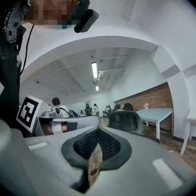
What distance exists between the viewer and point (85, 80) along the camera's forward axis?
434.6cm

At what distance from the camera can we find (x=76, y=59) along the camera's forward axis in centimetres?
226.6

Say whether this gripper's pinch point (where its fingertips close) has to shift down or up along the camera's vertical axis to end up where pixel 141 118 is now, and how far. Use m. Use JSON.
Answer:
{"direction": "down", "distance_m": 0.470}

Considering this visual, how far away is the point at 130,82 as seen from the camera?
8.196 ft

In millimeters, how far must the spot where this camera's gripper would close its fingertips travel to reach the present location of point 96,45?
1114

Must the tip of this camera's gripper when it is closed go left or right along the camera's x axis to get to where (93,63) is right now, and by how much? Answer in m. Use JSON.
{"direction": "left", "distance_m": 0.184}

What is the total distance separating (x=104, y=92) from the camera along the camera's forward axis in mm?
6341

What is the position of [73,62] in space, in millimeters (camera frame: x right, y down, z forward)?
(-1175, -1707, 2420)

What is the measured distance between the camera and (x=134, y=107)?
2742 mm

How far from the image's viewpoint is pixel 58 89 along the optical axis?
4.828 m

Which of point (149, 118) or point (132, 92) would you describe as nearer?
point (149, 118)

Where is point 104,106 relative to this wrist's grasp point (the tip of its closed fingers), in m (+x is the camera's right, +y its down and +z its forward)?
(0.725, 0.834, 6.033)

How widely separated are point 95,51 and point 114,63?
46.59 inches

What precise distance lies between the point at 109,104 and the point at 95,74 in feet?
13.266

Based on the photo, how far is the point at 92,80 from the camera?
15.191 ft

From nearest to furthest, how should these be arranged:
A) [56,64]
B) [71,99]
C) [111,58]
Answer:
[56,64], [111,58], [71,99]

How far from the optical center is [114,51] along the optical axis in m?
2.043

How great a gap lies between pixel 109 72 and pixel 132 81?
3.927ft

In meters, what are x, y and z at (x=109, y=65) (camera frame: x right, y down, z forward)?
(0.612, -1.846, 2.973)

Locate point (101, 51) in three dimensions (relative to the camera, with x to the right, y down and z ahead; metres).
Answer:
(0.143, -1.900, 1.962)

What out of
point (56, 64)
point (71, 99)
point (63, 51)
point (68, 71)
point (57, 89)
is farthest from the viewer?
point (71, 99)

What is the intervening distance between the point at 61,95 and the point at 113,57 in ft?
21.233

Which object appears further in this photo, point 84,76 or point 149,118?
point 84,76

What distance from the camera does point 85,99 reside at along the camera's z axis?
6.167 m

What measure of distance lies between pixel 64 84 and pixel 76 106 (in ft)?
9.207

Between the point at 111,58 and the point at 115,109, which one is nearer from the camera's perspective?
the point at 111,58

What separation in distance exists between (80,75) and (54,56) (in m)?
3.047
